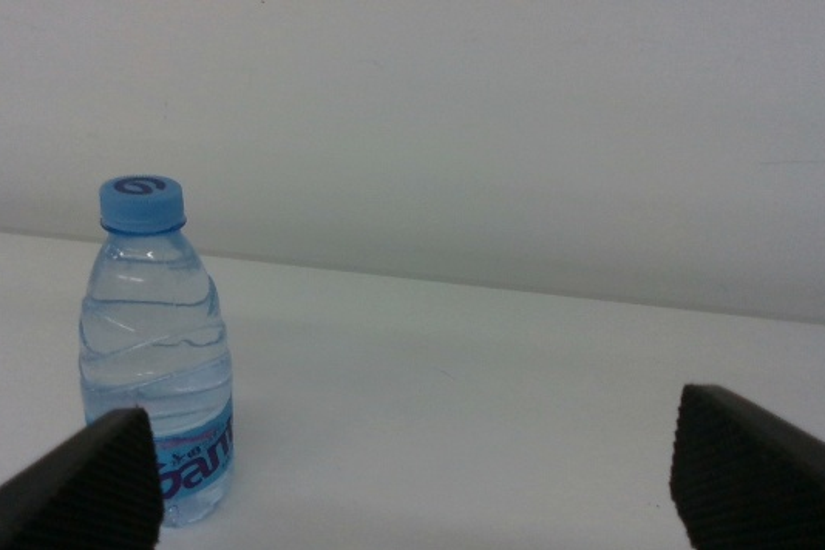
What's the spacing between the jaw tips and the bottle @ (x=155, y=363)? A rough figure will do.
~8 inches

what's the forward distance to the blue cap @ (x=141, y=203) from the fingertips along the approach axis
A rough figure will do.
~6 inches

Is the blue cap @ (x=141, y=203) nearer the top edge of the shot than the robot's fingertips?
yes

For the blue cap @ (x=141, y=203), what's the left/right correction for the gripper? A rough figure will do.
4 inches left

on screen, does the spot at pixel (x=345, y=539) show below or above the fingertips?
below

